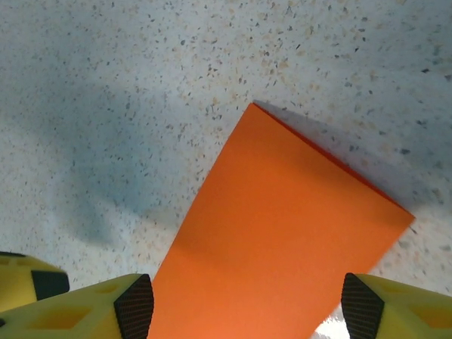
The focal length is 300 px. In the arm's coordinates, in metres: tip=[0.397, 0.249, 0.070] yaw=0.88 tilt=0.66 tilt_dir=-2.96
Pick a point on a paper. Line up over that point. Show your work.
Paper: pixel (272, 251)
Going straight down, the gripper lands at: (310, 243)
Offset right in the picture ≈ -0.021 m
Offset up in the picture ≈ -0.007 m
Picture right, in the arm's axes = (cos(yaw), sin(yaw)) = (cos(0.88), sin(0.88)) = (0.637, 0.771)
Picture up, in the arm's axes = (-sin(yaw), cos(yaw)) = (-0.771, 0.637)
Move = offset right × picture right + offset up × picture up = -0.021 × (0.637, 0.771) + (-0.007) × (-0.771, 0.637) = (-0.008, -0.021) m
Goal = tip + move = (0.397, 0.249) + (-0.008, -0.021) = (0.389, 0.228) m
Length of the move = √((-0.008)² + (-0.021)²) = 0.022 m
Lined up already (within 0.02 m)? 0.022 ≥ 0.02, so no
